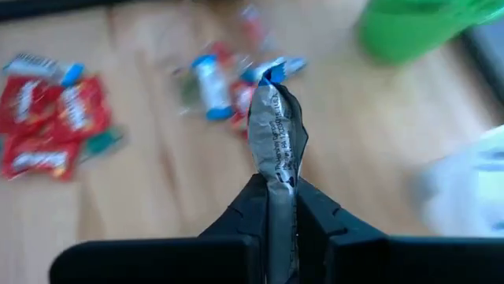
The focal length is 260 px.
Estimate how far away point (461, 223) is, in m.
0.298
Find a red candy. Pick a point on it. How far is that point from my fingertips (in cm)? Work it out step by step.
Where the fingertips would meet: pixel (281, 185), depth ≈ 10.9 cm
Red candy: pixel (28, 98), depth ≈ 30.9 cm
Forward = object depth − fingertip depth = 30.9 − 10.9 = 20.0 cm
Right of the fingertips ≈ -28.9 cm
Down from the fingertips ≈ -7.2 cm
Distance = √(forward² + right² + down²) = √(20.0² + (-28.9)² + (-7.2)²) = 35.9 cm
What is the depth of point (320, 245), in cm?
6.4
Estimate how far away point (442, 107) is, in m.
0.393
